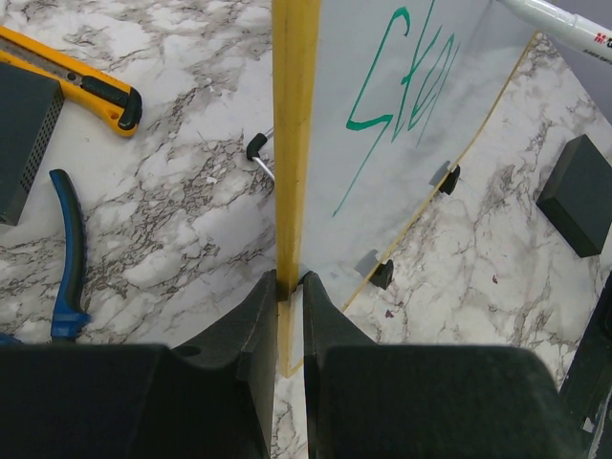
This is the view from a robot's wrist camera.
Which lies at the greater depth: pixel 590,33 or the black box located at 23,135?

the black box located at 23,135

Say which is nearer to the lens: pixel 286,298 or the yellow utility knife located at 73,76.

pixel 286,298

Need depth of pixel 442,295 from the camera.

~37.5cm

I want to know how far pixel 377,50 is from the camera.

~8.2cm

Could you estimate how far pixel 545,19 is from the camera?

~13.8cm

Determine whether pixel 163,244 is positioned at a distance of less than 60cm from the camera.

yep

